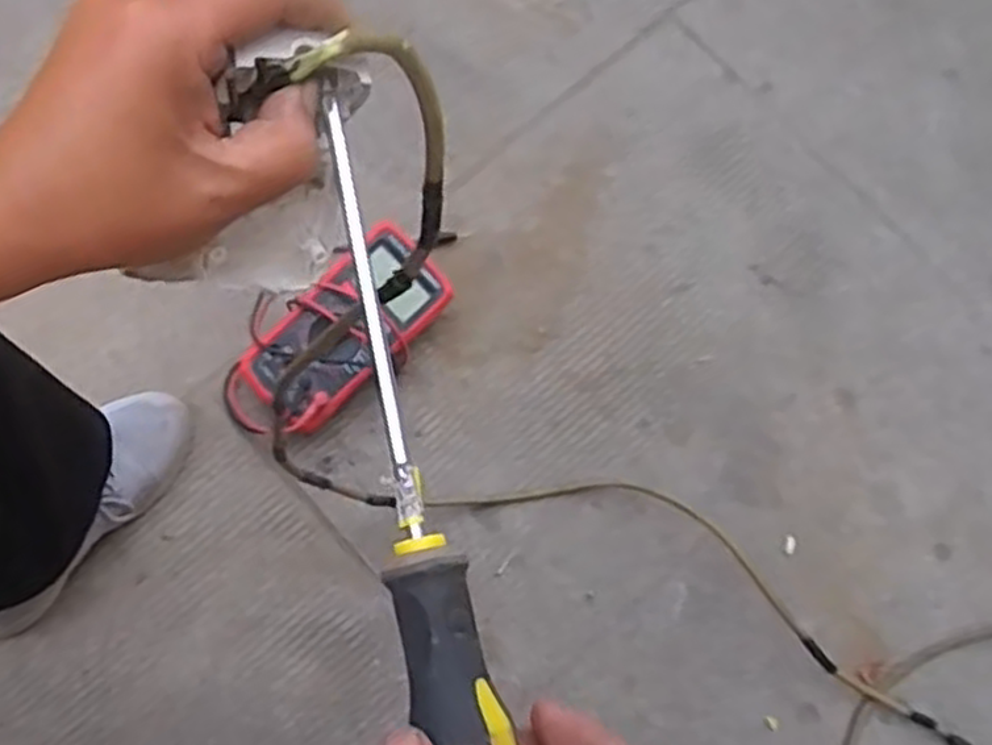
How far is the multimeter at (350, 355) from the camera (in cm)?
78.5
